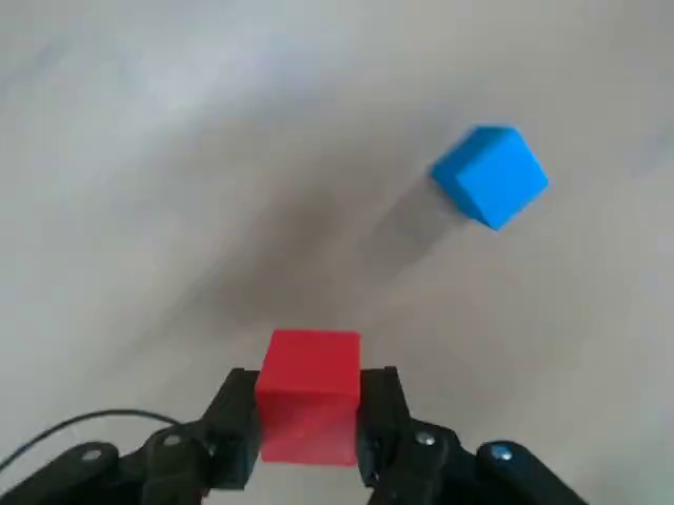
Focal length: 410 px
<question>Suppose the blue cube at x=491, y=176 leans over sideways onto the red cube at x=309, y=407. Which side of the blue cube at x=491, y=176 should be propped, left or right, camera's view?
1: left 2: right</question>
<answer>1: left</answer>
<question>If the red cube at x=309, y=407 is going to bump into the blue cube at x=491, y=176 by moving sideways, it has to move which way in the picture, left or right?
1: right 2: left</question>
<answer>1: right</answer>
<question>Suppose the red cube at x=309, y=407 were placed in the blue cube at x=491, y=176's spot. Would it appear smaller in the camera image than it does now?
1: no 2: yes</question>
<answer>2: yes</answer>
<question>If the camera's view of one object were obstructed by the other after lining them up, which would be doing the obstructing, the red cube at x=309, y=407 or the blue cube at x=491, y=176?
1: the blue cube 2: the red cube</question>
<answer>2: the red cube</answer>
